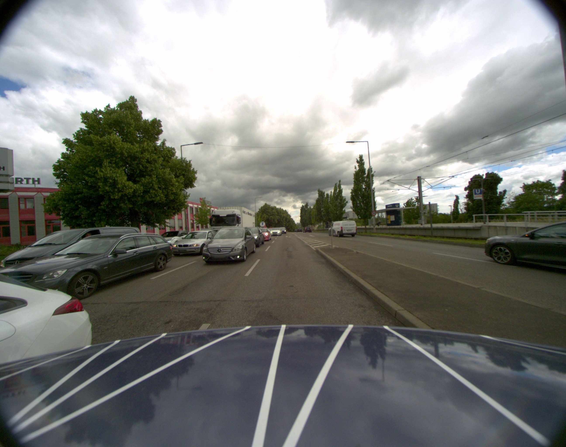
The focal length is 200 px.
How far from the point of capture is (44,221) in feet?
83.0

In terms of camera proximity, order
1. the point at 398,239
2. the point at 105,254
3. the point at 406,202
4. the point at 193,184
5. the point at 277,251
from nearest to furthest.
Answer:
1. the point at 105,254
2. the point at 277,251
3. the point at 398,239
4. the point at 193,184
5. the point at 406,202

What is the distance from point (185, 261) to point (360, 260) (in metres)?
8.51

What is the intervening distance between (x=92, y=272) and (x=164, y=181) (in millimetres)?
11840

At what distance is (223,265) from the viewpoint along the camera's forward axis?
334 inches

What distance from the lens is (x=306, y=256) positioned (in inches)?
408

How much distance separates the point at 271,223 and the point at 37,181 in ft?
189

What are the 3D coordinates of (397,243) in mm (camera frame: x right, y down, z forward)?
(8250, 1308, 14487)

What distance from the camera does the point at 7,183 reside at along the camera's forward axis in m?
15.5

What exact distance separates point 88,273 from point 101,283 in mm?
531

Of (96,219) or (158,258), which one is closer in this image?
(158,258)

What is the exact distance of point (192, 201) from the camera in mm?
45420

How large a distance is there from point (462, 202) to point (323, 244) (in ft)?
170

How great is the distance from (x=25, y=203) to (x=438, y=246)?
45067 millimetres

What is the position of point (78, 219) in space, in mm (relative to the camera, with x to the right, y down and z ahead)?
(-14451, -473, 13975)

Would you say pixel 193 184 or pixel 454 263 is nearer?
pixel 454 263

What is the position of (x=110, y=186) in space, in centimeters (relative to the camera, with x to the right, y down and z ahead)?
(-1056, -237, 1210)

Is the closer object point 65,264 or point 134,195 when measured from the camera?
point 65,264

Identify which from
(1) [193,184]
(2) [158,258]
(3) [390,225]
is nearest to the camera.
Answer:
(2) [158,258]

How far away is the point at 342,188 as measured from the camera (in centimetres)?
3756

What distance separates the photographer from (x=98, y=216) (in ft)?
43.2

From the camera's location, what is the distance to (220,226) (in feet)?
58.7

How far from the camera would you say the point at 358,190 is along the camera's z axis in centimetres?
2658
